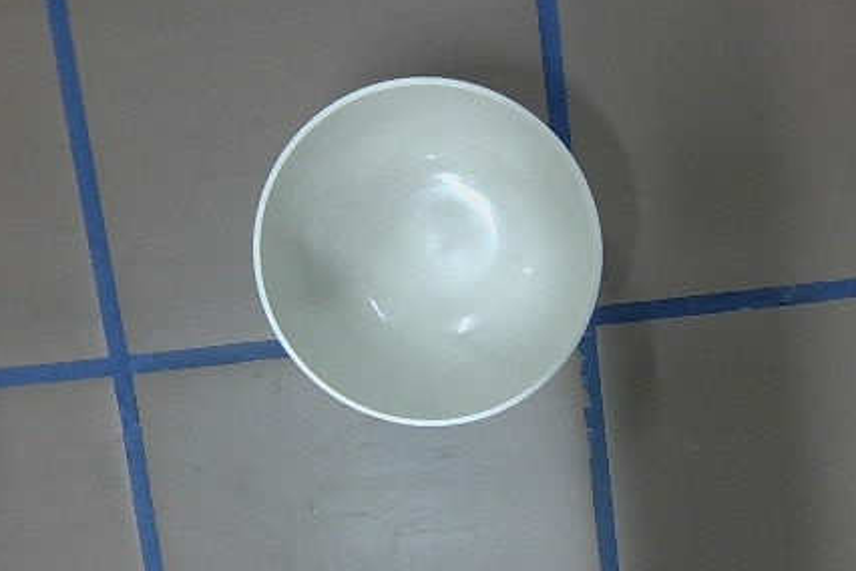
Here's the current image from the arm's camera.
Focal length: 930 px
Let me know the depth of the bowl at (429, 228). From the lens, the bowl at (429, 228) is about 18.6 in away.
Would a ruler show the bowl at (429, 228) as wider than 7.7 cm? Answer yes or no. yes
